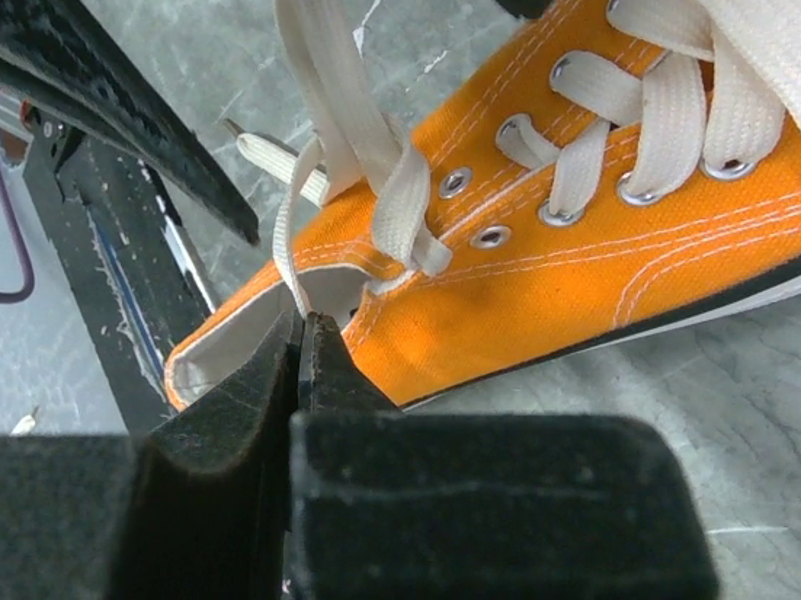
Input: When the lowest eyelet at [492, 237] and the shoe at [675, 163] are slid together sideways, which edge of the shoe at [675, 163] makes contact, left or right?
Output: left
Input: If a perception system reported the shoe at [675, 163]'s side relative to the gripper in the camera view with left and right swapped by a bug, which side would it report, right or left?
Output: left
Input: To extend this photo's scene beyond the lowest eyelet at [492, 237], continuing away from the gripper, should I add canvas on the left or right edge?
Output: right
